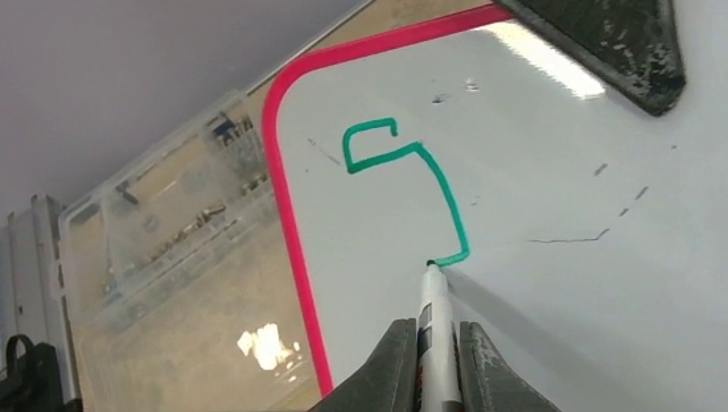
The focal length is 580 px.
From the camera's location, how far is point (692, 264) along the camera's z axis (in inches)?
6.47

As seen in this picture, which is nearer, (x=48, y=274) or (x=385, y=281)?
(x=385, y=281)

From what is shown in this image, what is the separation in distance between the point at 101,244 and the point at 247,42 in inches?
9.75

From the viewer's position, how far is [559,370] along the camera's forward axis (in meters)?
0.17

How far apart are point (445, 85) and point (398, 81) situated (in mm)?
16

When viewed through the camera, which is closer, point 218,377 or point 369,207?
point 369,207

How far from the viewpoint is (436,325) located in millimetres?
131

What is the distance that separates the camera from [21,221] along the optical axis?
645 mm

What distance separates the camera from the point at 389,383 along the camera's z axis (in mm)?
97

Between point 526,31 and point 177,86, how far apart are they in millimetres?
524

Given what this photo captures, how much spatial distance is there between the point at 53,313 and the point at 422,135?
47.3cm

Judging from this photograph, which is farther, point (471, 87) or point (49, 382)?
point (49, 382)

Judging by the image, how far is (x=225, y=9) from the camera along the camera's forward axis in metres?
0.60

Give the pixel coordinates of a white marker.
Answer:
(436,295)

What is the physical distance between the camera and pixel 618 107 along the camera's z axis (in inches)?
6.38

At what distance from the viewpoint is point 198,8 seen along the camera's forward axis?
1.936 ft

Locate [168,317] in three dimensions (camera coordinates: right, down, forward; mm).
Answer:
(-152, 88, 473)

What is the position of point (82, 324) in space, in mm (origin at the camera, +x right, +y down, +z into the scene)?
(-228, 98, 502)
